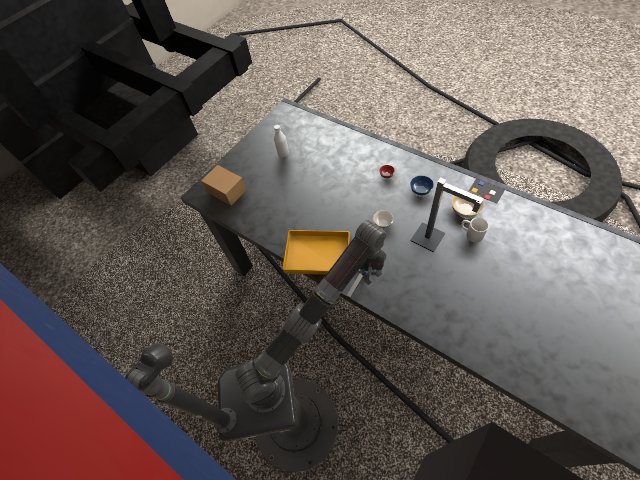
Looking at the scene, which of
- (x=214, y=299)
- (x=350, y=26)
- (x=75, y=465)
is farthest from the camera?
(x=350, y=26)

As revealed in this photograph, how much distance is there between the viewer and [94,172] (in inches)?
92.96

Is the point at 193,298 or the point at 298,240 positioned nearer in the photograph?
the point at 298,240

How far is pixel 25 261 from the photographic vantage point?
3.076 m

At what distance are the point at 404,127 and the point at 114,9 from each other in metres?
2.542

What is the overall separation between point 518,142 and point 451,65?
1161 millimetres

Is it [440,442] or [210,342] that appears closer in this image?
[440,442]

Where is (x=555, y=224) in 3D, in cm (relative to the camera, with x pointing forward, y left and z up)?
(182.0, -110.2, 7.3)

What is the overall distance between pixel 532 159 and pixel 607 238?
5.129 ft

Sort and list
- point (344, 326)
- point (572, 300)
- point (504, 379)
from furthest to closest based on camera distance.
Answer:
1. point (344, 326)
2. point (572, 300)
3. point (504, 379)

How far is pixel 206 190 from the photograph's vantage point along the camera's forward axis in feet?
6.955

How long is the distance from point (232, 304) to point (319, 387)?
0.838 meters

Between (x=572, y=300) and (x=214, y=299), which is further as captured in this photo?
(x=214, y=299)

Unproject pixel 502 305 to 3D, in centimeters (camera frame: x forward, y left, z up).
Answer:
(163.9, -76.9, -27.6)

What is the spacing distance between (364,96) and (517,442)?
3847 millimetres

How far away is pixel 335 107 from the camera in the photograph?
3690 millimetres

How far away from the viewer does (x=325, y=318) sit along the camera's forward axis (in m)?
2.580

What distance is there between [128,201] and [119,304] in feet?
3.168

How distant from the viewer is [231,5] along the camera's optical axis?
15.794 feet

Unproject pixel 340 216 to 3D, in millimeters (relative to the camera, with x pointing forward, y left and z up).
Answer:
(1965, -104, 119)

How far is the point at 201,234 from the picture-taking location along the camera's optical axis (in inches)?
119.99

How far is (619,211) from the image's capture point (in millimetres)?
2792

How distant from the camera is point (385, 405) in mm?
2261
